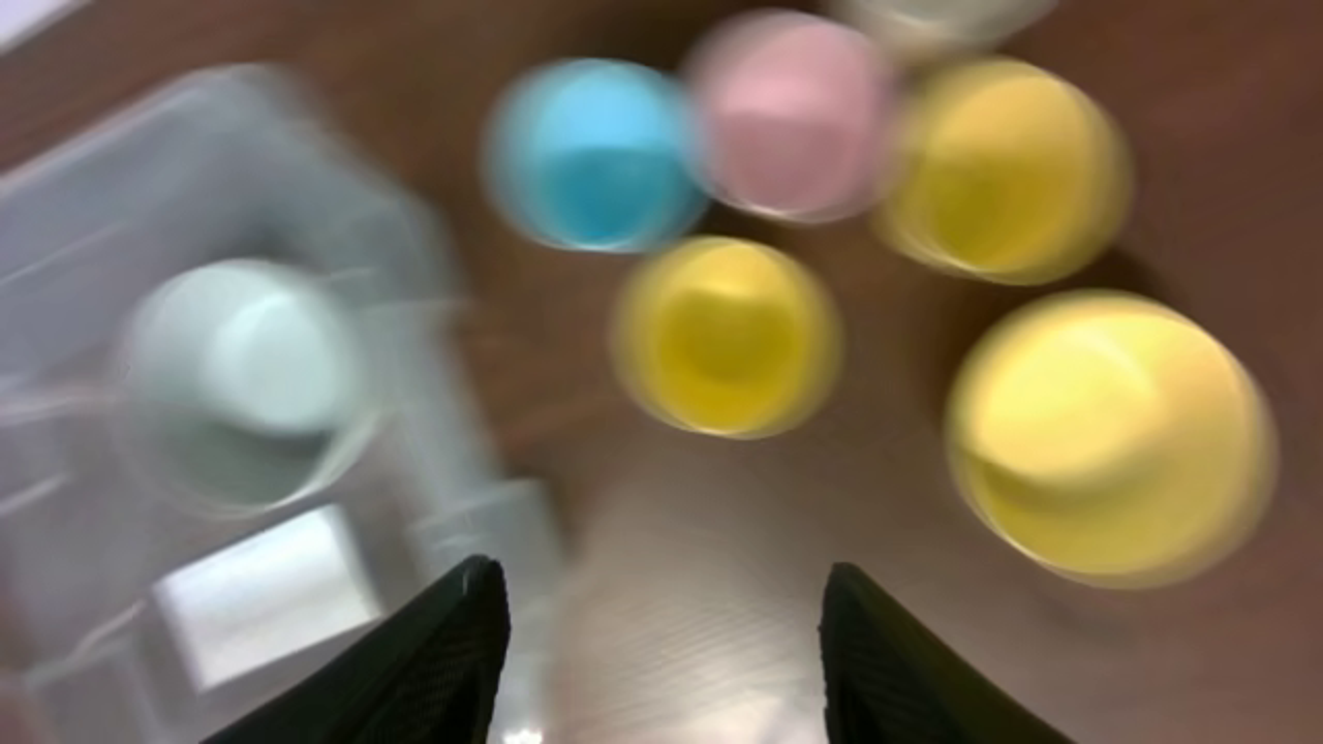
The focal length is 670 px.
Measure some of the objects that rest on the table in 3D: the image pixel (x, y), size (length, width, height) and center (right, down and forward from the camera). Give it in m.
- yellow cup: [1011, 174], [0.120, 0.080, 0.082], [0.158, -0.075, 0.289] m
- yellow cup: [730, 337], [0.114, 0.076, 0.082], [0.028, -0.016, 0.309] m
- blue cup: [583, 153], [0.129, 0.078, 0.084], [-0.038, -0.097, 0.311] m
- yellow cup: [1109, 439], [0.154, 0.121, 0.041], [0.210, 0.039, 0.309] m

